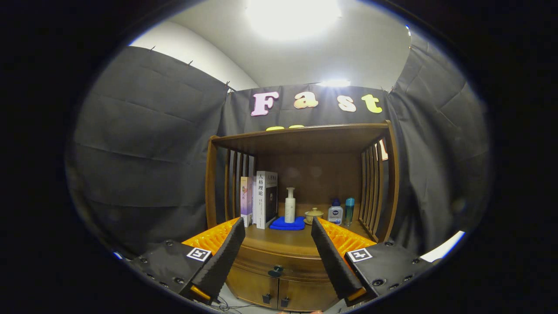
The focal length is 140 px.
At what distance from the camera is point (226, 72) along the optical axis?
1.657 m

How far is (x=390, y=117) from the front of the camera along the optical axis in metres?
1.134

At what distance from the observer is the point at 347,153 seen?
616 millimetres

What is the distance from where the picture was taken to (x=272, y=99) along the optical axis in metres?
1.338

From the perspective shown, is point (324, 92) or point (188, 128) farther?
point (324, 92)

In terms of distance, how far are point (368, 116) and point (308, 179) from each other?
1.060 m

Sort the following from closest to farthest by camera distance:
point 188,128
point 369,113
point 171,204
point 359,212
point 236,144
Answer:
point 236,144, point 359,212, point 171,204, point 188,128, point 369,113

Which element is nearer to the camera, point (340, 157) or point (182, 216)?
point (340, 157)

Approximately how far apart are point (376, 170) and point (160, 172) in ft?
3.685

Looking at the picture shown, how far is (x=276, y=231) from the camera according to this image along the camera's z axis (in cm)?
47.5

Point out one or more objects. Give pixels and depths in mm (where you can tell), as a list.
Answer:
- teal bottle (349, 211): 499 mm
- folded blue cloth (284, 226): 500 mm
- small lidded cup (313, 214)
- dark knob (276, 271)
- brown wooden cabinet (301, 257): 288 mm
- white pump bottle (290, 206): 565 mm

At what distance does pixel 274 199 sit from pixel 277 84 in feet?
9.810

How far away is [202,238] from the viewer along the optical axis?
0.087 metres

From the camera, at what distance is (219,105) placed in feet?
4.235

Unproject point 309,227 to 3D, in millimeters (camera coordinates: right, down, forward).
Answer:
(107, 301, 515)

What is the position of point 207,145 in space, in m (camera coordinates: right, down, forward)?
(-0.621, -0.165, 1.055)

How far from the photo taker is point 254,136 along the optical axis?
40.6 centimetres

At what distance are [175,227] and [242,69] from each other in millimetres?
2945
